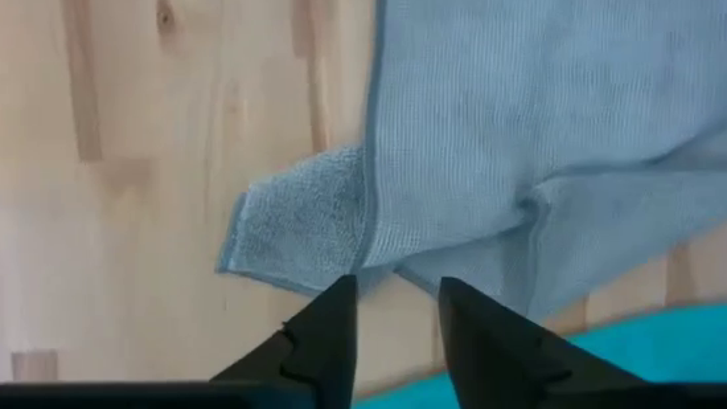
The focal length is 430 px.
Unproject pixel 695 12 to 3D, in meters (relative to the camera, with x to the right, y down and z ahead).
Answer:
(0.171, -0.098, 0.223)

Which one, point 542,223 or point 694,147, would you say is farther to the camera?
point 694,147

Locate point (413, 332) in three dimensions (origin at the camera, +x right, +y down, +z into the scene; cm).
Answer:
(2.6, 6.8, 22.6)

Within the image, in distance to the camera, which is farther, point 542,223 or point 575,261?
point 575,261

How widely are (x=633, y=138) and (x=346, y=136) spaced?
0.485 ft

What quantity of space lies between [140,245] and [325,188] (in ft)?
0.322

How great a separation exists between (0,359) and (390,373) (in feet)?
0.662

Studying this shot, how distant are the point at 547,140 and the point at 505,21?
6.3 cm

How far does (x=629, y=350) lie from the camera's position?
0.228m

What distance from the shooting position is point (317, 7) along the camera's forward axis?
0.695 feet

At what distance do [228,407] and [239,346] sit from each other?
20.2 centimetres

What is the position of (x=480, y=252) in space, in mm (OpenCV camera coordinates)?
(61, 25, 221)

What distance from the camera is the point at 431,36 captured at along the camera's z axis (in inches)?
8.48

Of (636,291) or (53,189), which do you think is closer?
(53,189)

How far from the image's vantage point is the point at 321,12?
0.696 feet

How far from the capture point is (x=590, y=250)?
0.743ft

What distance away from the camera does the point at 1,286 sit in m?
0.211

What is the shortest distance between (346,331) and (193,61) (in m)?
0.179

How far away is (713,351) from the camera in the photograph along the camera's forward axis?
0.229 meters

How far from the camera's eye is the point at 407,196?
204mm

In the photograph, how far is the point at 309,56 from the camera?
0.699ft
